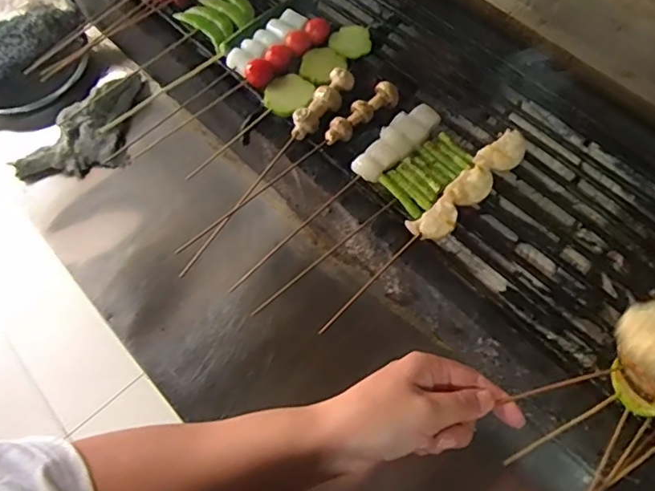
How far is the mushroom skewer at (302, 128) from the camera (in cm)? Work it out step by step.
Opposite edges: (354, 81), (179, 275)
True size ≈ 24.0 cm
Size in pixels = sqrt((354 - 179)^2 + (275 - 81)^2) = 261 px
Focal length ≈ 550 px
Distance = focal length * true size / size in pixels = 550 * 24.0 / 261 = 50.6 cm
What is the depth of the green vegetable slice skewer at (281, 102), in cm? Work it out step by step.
Opposite edges: (313, 18), (189, 178)
True size ≈ 19.5 cm
Size in pixels = sqrt((313 - 189)^2 + (178 - 18)^2) = 202 px
Distance = focal length * true size / size in pixels = 550 * 19.5 / 202 = 53.1 cm
